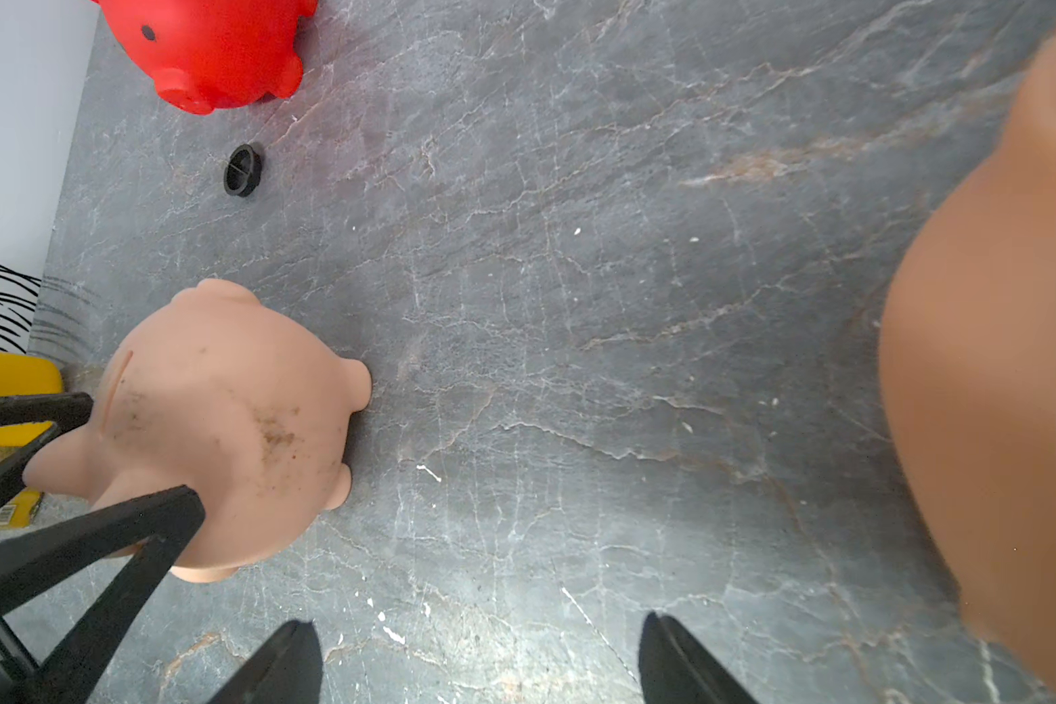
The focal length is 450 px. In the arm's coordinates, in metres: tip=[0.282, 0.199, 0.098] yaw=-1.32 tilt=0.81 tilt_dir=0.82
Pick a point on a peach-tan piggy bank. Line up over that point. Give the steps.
Peach-tan piggy bank: pixel (227, 398)
Where the gripper would land: (611, 570)
Error right in the picture ≈ -0.123 m
Error up in the picture ≈ 0.059 m
Picture right, in the arm's axes = (cos(yaw), sin(yaw)) = (cos(-1.32), sin(-1.32)) = (0.248, -0.969)
Picture up, in the arm's axes = (-sin(yaw), cos(yaw)) = (0.969, 0.248)
Move = error right * picture right + error up * picture up = -0.123 * (0.248, -0.969) + 0.059 * (0.969, 0.248) = (0.027, 0.134) m
Goal = tip + move = (0.282, 0.199) + (0.027, 0.134) = (0.309, 0.333) m
Distance to move = sqrt(0.027^2 + 0.134^2) = 0.137 m
Lined up already (within 0.02 m)? 0.137 >= 0.02, so no
